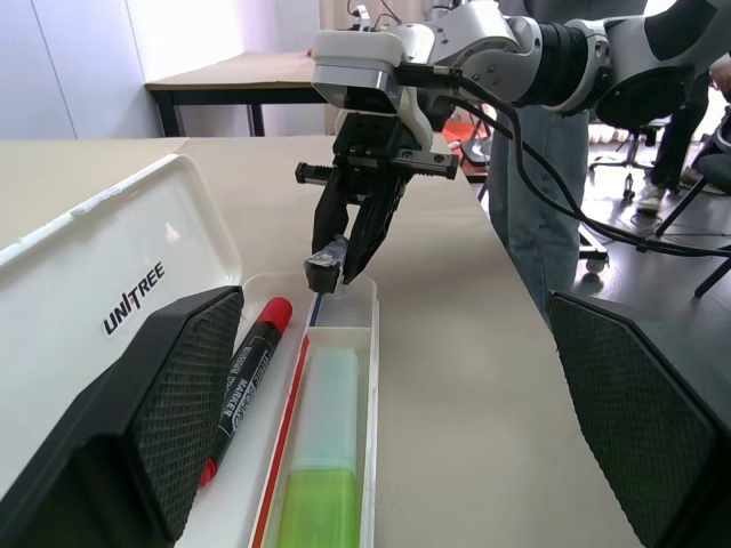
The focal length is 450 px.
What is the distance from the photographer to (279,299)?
0.269 metres

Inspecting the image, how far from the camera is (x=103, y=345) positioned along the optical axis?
0.178 meters

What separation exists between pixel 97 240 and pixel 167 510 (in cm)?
15.1

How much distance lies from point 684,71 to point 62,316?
37.4 cm

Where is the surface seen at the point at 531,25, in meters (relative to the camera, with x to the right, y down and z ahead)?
(0.112, -0.167, 0.296)

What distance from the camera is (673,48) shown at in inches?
11.11

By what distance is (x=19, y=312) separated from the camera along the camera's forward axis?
147 mm

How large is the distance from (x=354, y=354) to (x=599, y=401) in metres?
0.162

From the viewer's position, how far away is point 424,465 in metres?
0.178

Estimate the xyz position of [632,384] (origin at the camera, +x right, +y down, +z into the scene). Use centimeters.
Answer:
(4.3, 1.7, 7.1)

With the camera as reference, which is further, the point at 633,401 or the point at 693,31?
the point at 693,31

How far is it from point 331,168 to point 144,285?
0.464ft

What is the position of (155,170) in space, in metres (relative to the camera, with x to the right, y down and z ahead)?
(-0.107, -0.054, 0.230)

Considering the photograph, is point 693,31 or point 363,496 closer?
point 363,496

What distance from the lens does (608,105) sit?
1.060 feet

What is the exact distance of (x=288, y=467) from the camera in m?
0.180

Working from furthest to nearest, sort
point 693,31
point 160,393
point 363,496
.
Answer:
point 693,31 → point 363,496 → point 160,393

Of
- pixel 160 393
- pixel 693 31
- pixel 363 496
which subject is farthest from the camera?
pixel 693 31

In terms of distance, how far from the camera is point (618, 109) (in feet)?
1.062

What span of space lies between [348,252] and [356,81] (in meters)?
0.092

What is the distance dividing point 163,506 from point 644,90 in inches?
14.42

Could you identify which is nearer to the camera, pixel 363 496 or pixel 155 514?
pixel 155 514

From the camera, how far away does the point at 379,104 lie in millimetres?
236
